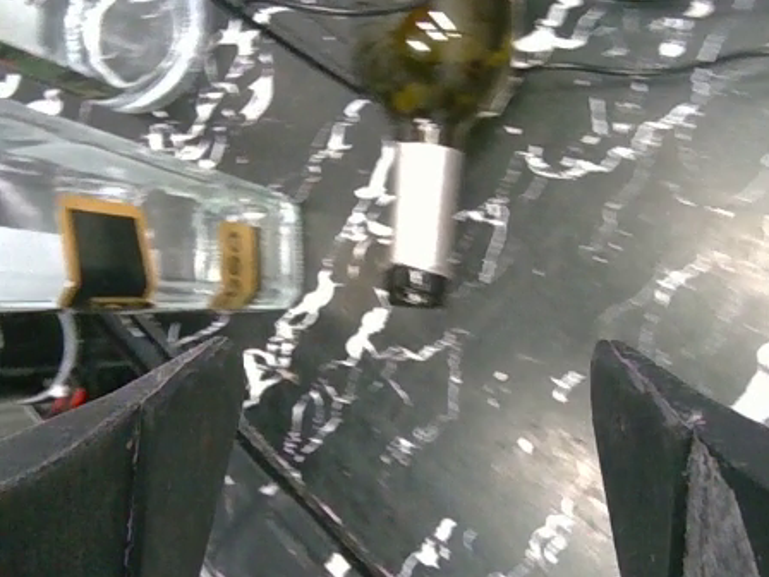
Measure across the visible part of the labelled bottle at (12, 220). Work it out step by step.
Actual size ≈ 6.9 cm
Edge pixels: (12, 102), (12, 311)
Size in pixels = 311 − 102 = 209 px
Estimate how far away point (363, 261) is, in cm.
38.5
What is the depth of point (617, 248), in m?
0.347
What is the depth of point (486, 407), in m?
0.360
